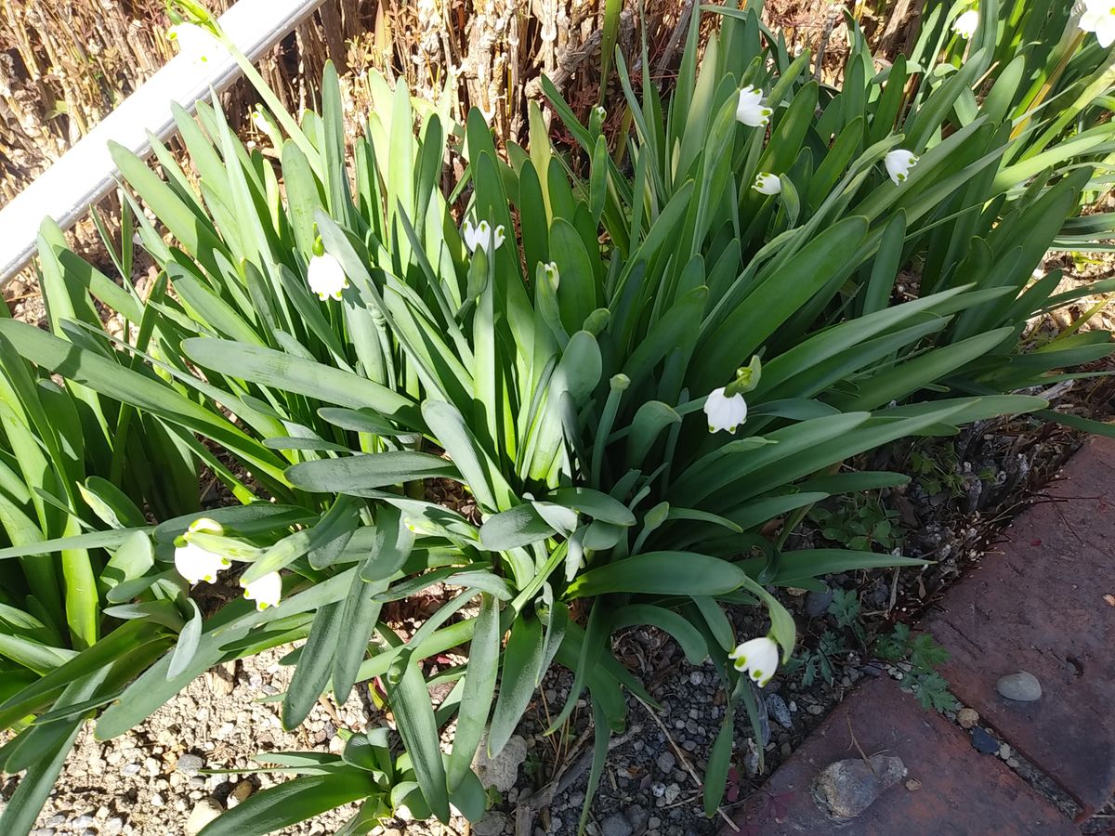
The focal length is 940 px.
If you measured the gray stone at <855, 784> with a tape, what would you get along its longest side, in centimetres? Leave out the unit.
5.9
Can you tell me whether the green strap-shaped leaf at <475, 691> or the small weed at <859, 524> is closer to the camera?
green strap-shaped leaf
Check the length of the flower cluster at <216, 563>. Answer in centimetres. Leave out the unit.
5.6
